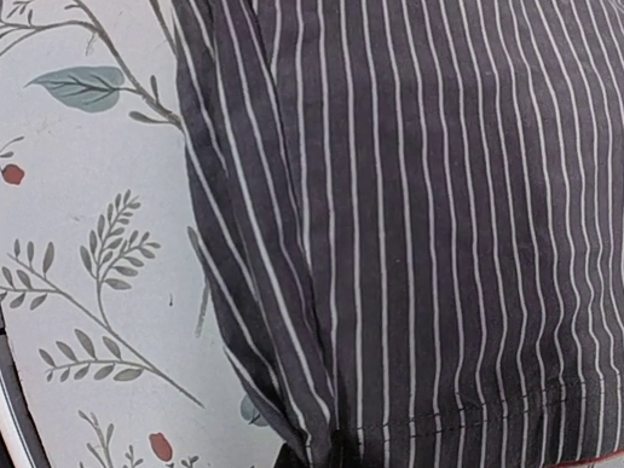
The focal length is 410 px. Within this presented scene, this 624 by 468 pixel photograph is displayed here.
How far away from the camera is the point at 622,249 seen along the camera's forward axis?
4.13 inches

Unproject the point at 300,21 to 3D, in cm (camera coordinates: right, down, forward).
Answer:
(-0.3, -5.9, 10.4)

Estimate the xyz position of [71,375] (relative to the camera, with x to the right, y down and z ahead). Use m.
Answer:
(-0.065, 0.038, 0.094)

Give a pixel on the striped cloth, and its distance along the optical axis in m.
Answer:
[445,201], 0.102 m

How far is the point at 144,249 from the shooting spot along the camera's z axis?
3.92 inches

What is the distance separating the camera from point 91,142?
0.10 metres

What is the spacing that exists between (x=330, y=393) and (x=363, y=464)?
0.86 inches

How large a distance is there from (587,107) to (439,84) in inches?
2.05

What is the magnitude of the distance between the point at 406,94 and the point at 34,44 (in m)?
0.12

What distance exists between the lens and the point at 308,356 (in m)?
0.10

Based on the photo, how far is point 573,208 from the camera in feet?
0.34

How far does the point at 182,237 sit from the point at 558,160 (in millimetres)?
107

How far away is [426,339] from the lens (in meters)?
0.10

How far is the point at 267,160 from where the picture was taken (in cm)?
9.9

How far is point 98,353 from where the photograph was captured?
9.6 cm
